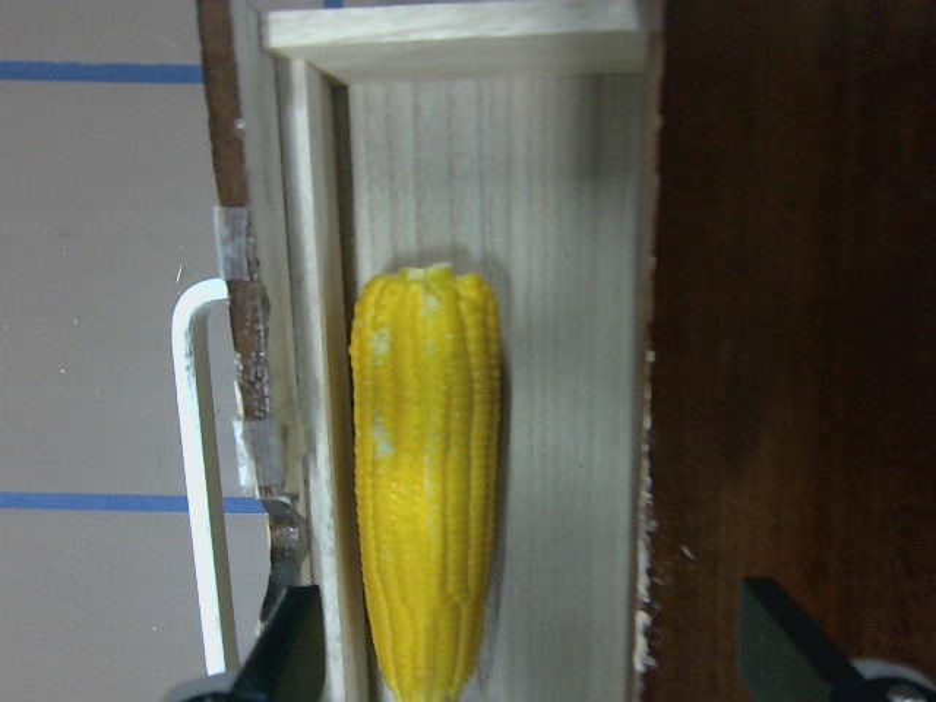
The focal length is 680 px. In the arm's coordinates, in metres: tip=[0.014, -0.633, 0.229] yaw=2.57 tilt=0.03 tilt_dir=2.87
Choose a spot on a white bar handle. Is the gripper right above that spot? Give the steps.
White bar handle: pixel (190, 315)
Going straight down, the gripper lands at: (500, 484)
Error right in the picture ≈ -0.107 m
Error up in the picture ≈ 0.064 m
Picture right, in the arm's axes = (cos(yaw), sin(yaw)) = (cos(2.57), sin(2.57)) = (-0.841, 0.541)
Picture up, in the arm's axes = (-sin(yaw), cos(yaw)) = (-0.541, -0.841)
Move = error right × picture right + error up × picture up = -0.107 × (-0.841, 0.541) + 0.064 × (-0.541, -0.841) = (0.055, -0.112) m
Goal = tip + move = (0.014, -0.633) + (0.055, -0.112) = (0.069, -0.745) m
Distance to move = √(0.055² + (-0.112)²) = 0.125 m
Lined up (within 0.02 m)? 0.125 ≥ 0.02, so no
